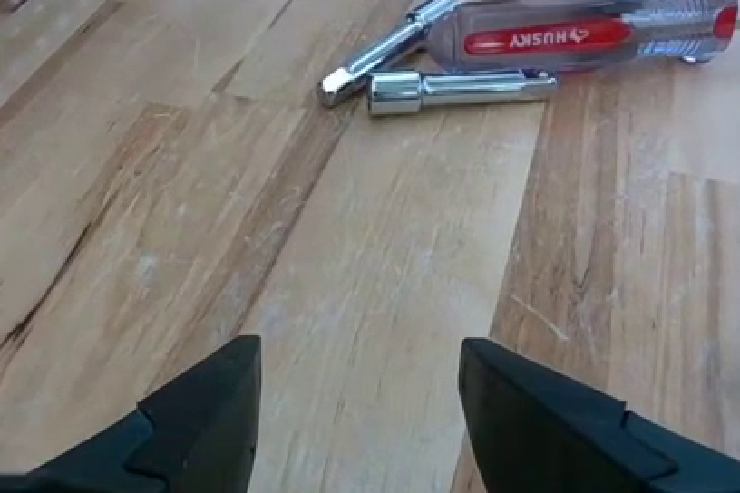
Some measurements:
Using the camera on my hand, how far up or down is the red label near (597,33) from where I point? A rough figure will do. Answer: 6 cm up
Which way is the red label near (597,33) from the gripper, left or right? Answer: right
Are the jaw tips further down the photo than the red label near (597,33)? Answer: yes
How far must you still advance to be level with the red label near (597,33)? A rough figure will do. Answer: 13 cm
